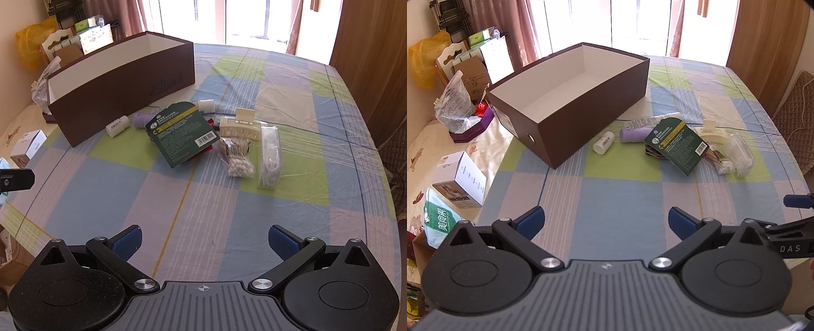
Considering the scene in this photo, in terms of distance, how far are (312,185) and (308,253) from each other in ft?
0.836

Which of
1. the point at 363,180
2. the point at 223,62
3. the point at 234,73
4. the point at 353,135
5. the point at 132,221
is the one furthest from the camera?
the point at 223,62

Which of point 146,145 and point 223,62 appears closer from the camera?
point 146,145

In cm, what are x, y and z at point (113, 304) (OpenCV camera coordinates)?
(-2.5, 3.8, 4.2)

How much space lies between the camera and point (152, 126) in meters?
0.332

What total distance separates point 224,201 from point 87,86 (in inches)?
12.79

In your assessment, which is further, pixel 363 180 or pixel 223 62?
pixel 223 62

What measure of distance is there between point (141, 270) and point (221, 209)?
0.137 meters

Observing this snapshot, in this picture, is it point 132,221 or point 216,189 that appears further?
point 216,189

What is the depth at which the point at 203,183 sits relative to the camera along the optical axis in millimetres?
302

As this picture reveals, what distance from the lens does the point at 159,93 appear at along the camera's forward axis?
1.458 ft

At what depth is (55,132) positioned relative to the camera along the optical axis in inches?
16.19

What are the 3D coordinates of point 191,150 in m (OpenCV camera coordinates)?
(-0.017, -0.023, 0.303)

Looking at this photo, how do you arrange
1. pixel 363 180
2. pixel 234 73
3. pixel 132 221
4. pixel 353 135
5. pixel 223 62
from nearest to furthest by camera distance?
pixel 132 221
pixel 363 180
pixel 353 135
pixel 234 73
pixel 223 62

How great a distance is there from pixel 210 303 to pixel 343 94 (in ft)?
2.134

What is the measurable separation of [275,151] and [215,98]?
24.1 centimetres

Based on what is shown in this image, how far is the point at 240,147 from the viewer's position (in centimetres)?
33.4

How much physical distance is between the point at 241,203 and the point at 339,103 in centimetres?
42.9

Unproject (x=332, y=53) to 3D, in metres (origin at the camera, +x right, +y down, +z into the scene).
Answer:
(0.492, -0.444, 0.563)

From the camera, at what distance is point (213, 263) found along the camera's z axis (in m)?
0.227

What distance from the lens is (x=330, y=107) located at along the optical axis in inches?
16.79

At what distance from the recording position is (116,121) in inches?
14.65

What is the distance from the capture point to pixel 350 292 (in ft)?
0.135
